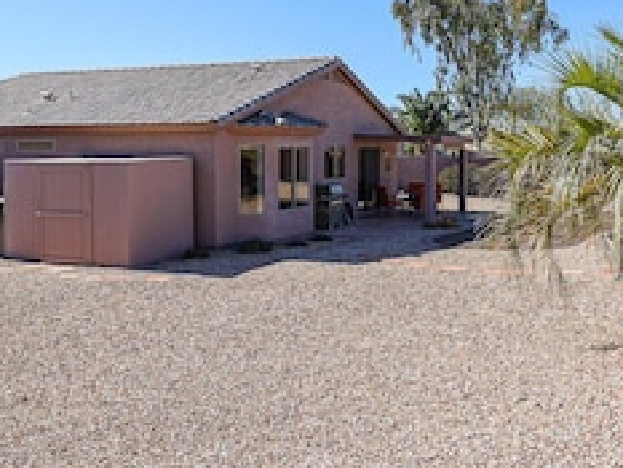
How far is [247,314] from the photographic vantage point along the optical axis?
10668 millimetres

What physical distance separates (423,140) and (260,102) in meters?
5.74

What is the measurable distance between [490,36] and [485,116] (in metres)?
34.1

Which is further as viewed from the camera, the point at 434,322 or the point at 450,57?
the point at 450,57

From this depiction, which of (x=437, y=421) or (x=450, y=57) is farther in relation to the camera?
(x=450, y=57)

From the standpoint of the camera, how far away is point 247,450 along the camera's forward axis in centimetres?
584

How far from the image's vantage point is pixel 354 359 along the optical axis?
27.0 feet

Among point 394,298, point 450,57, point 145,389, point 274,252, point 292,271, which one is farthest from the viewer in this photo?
point 450,57

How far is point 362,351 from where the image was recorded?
28.0ft

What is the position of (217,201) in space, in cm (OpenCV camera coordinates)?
(-191, -71, 1758)

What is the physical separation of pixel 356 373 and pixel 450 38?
35.5 meters

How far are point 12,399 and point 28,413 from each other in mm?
452

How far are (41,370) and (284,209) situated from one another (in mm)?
11306

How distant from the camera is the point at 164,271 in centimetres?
1478

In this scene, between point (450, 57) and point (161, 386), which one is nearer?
point (161, 386)

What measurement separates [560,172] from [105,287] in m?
8.10

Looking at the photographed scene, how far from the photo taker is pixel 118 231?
15.4 m

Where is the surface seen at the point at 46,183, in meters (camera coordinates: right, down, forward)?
(-4.97, -1.01, 16.17)

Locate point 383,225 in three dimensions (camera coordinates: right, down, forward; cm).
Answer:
(194, -26, 2212)

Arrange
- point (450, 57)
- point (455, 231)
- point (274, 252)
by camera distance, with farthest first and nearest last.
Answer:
point (450, 57), point (455, 231), point (274, 252)

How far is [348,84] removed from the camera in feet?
74.0

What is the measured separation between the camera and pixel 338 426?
20.5 ft

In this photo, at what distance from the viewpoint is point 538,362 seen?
7641mm
